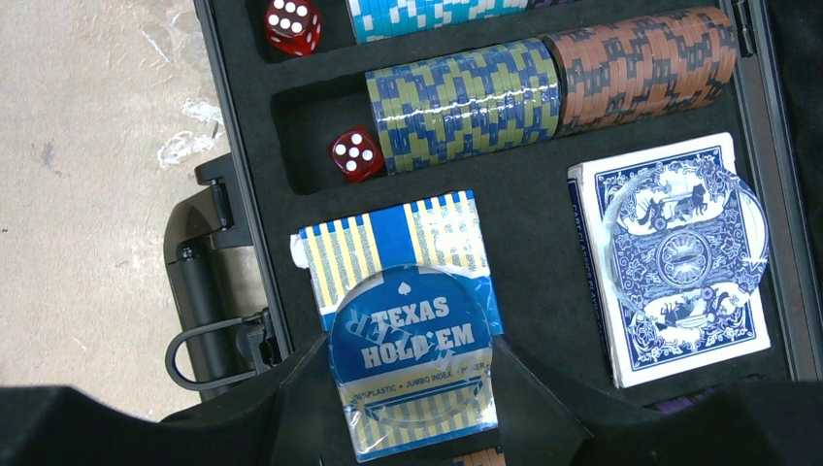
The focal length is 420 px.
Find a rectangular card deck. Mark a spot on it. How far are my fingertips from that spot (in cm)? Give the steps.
Where the fingertips would meet: at (412, 342), depth: about 14.6 cm
Rectangular card deck: at (678, 327), depth: about 16.5 cm
Ahead = object depth - fingertip depth = 16.5 - 14.6 = 1.9 cm
Right of the fingertips: about 10.5 cm
Down from the fingertips: about -0.1 cm
Distance = sqrt(ahead^2 + right^2 + down^2) = sqrt(1.9^2 + 10.5^2 + (-0.1)^2) = 10.7 cm
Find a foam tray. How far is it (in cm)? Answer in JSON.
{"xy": [292, 99], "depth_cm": 16.7}
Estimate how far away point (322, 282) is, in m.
0.155
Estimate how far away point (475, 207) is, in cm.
15.6
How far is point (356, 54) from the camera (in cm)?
16.1
